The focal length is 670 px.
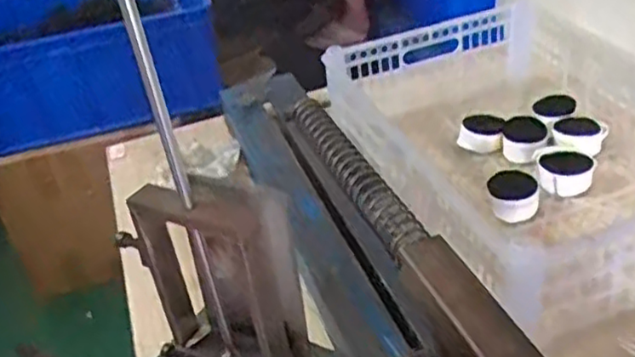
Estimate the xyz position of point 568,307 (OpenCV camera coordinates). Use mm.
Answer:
(196, 101, 526)

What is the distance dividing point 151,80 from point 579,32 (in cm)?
60.8

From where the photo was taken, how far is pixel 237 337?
13.39 inches

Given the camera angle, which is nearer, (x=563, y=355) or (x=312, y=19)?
(x=563, y=355)

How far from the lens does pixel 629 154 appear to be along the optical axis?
688 millimetres

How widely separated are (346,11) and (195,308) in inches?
73.09

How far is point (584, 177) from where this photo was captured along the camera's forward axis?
655 mm

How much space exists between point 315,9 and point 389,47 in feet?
5.14

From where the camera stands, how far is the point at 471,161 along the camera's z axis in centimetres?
72.9

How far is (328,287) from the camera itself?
1.871 ft

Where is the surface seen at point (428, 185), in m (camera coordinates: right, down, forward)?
(0.097, 0.006, 0.590)

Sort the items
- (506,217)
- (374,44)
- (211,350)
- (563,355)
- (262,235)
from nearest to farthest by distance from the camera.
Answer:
1. (262,235)
2. (211,350)
3. (563,355)
4. (506,217)
5. (374,44)

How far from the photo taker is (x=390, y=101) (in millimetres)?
794

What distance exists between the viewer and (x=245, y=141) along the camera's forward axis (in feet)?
2.50

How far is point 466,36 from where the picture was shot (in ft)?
2.56

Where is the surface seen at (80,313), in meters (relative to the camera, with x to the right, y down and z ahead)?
(-0.552, 0.314, 1.569)

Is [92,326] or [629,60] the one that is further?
[92,326]

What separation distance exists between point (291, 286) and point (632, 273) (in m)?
0.33

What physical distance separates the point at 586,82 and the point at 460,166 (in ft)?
0.54

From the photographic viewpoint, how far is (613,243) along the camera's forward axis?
481mm

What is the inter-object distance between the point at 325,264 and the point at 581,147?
1.018 feet

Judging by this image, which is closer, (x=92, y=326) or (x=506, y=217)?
(x=506, y=217)

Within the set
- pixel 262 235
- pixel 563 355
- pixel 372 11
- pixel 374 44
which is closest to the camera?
pixel 262 235
